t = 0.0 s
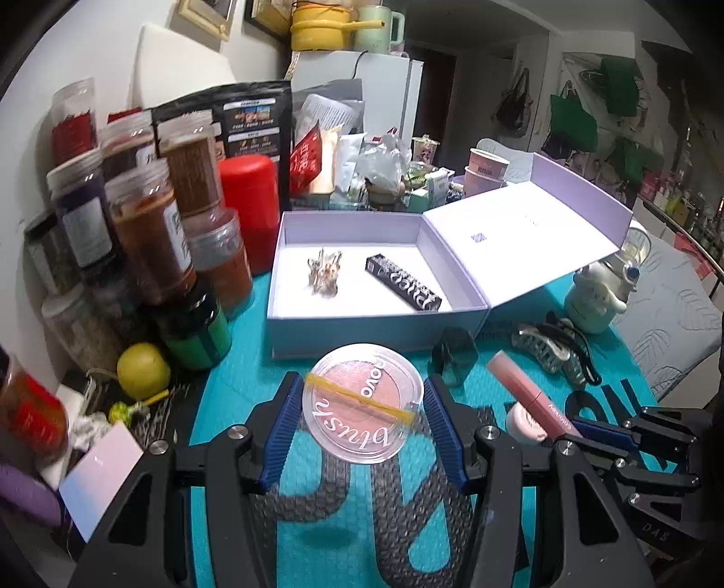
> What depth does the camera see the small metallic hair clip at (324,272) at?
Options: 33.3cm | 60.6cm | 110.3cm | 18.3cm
33.3cm
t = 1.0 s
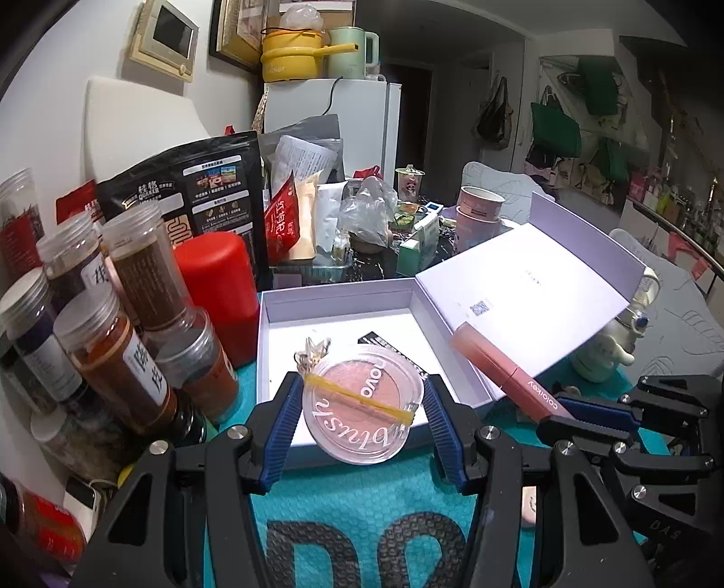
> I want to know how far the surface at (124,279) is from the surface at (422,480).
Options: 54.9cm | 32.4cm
32.4cm
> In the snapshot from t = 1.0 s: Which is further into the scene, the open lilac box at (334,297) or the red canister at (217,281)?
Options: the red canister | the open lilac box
the open lilac box
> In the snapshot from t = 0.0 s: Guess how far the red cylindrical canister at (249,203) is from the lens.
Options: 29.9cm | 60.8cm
29.9cm
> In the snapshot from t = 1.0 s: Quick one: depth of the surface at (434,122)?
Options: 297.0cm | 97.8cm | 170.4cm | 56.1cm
297.0cm
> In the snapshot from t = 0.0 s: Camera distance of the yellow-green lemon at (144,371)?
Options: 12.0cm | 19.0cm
19.0cm
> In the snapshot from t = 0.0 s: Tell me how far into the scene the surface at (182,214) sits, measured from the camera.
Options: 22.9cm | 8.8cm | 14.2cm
22.9cm
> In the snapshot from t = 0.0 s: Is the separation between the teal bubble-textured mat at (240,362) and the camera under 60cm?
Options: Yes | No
Yes
